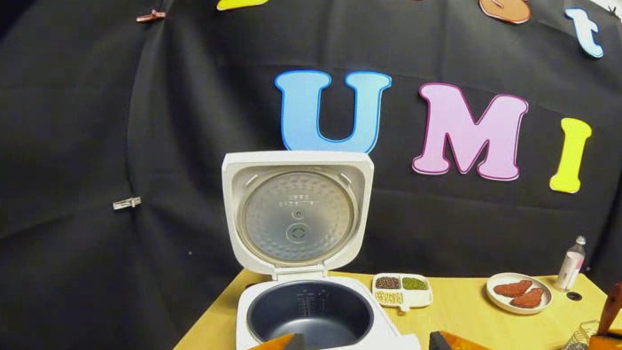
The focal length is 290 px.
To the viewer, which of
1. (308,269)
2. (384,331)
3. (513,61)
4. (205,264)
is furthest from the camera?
(205,264)

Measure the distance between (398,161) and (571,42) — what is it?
0.84 m

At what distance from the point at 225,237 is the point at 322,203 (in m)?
0.52

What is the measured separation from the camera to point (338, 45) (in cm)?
73.3

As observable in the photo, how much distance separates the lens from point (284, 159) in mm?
406

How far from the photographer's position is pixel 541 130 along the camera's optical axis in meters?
0.65

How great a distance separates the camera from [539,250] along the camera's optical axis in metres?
0.68

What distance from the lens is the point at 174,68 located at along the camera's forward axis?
2.600ft

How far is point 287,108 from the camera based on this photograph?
0.78 m

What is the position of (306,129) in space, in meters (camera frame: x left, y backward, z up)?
(0.016, -0.778, 0.142)

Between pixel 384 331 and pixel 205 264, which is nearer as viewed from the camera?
pixel 384 331

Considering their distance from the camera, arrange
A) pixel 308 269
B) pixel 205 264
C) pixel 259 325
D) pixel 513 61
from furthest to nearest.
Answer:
pixel 205 264, pixel 513 61, pixel 308 269, pixel 259 325

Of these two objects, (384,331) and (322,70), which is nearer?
(384,331)

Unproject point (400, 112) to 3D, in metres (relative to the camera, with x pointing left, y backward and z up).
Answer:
(-0.237, -0.739, 0.203)

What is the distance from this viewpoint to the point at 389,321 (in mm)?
352

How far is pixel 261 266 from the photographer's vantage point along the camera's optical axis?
18.58 inches

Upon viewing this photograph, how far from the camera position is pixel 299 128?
77.8 centimetres

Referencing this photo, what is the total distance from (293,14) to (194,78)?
0.36m

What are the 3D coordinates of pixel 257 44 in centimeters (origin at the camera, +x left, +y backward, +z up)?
(17.5, -75.8, 44.1)

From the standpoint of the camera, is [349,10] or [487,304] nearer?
[487,304]

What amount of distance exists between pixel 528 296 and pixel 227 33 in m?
1.22

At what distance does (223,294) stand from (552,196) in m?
1.02

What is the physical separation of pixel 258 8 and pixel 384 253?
0.96 metres
